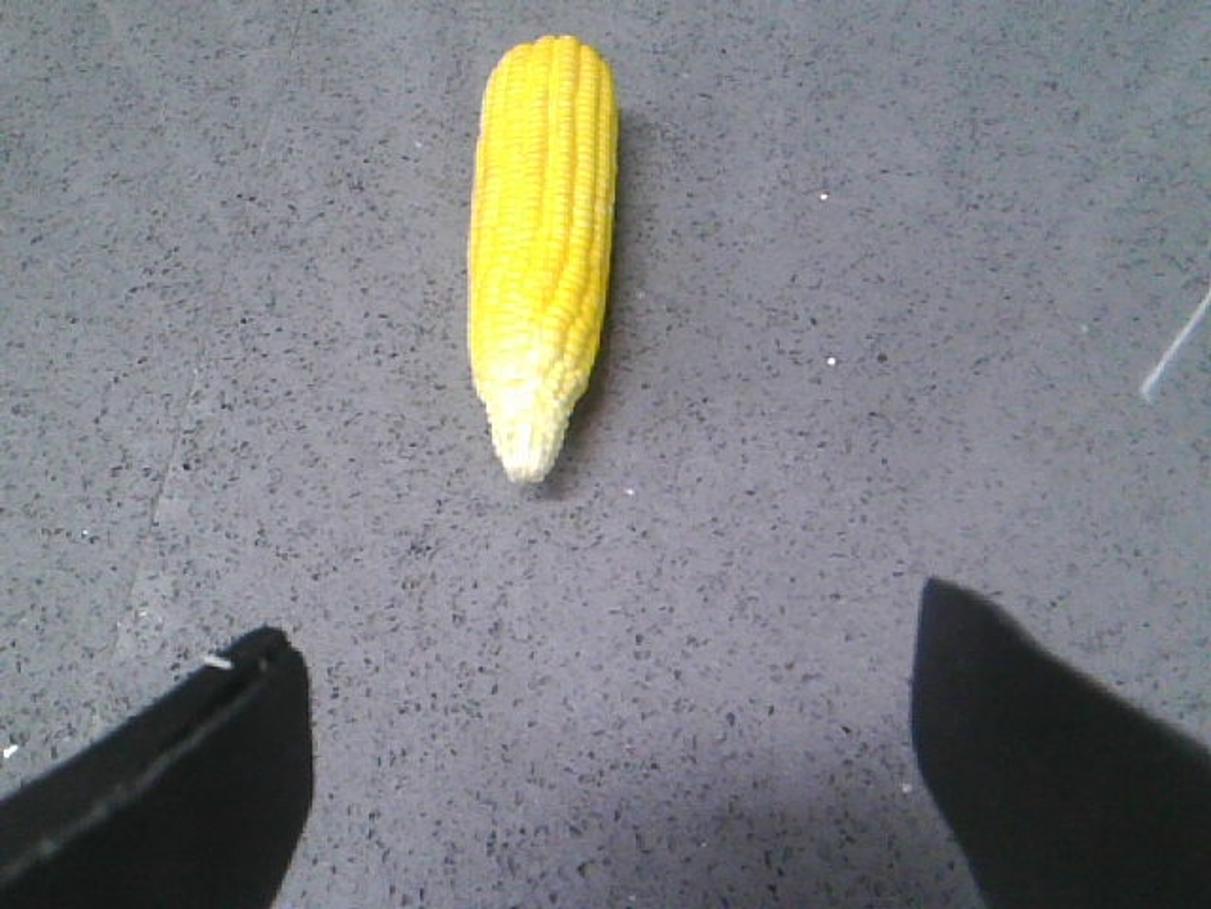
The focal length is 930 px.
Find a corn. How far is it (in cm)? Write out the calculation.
Position in the image: (549, 127)
Opposite edges: (467, 254), (607, 263)
Size in pixels = sqrt((607 - 467)^2 + (263 - 254)^2) = 140 px
True size ≈ 4.6 cm
Depth = focal length * true size / size in pixels = 930 * 4.6 / 140 = 30.6 cm
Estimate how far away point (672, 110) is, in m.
0.398
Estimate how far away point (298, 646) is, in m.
0.269
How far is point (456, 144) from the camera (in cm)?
38.7
